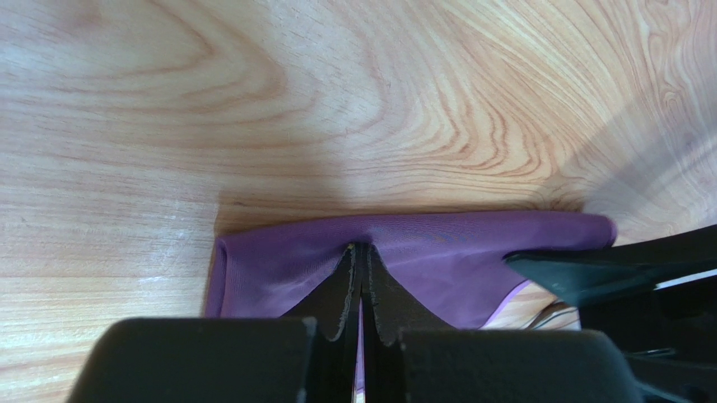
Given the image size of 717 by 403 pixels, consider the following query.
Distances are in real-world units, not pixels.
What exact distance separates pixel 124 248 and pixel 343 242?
0.071 metres

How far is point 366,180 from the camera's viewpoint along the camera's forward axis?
0.125 meters

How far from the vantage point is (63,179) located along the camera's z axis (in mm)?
80

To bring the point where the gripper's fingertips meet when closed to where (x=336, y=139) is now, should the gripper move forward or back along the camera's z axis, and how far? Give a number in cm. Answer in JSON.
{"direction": "back", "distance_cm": 4.4}

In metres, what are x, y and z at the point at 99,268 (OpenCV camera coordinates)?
(-0.075, 0.018, 0.103)

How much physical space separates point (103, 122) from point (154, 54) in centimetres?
1.9

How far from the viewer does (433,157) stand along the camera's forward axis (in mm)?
131

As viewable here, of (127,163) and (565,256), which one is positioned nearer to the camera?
(127,163)

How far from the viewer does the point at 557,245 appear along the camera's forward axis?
9.04 inches

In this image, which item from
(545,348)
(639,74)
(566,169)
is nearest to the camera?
(545,348)

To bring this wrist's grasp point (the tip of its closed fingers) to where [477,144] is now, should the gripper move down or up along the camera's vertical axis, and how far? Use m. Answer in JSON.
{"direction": "up", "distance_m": 0.042}

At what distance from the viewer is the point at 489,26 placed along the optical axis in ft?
0.325

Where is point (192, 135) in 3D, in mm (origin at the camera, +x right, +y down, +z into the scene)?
(-40, -17, 85)

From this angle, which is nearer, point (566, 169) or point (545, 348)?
point (545, 348)

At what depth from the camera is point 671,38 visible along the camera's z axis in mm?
140

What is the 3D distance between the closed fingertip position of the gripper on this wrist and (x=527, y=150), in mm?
83

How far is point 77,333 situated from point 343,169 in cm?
10.3

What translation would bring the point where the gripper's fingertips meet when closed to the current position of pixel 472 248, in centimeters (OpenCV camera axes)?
(5.9, 0.4, 4.4)

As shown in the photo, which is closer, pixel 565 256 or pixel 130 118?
pixel 130 118

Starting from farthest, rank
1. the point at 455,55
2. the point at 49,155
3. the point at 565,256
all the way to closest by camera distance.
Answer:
the point at 565,256
the point at 455,55
the point at 49,155

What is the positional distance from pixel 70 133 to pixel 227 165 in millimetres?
33

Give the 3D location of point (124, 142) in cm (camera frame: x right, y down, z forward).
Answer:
(-5.3, -1.4, 8.0)

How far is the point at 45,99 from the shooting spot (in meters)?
0.068

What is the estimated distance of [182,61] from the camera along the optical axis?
7.3 cm

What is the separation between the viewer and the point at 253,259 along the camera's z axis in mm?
125

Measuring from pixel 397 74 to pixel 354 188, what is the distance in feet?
0.137
